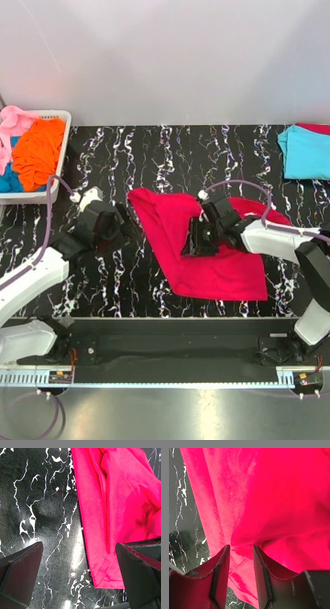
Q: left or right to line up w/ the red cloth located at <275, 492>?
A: right
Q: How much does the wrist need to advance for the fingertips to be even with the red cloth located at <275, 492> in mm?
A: 19
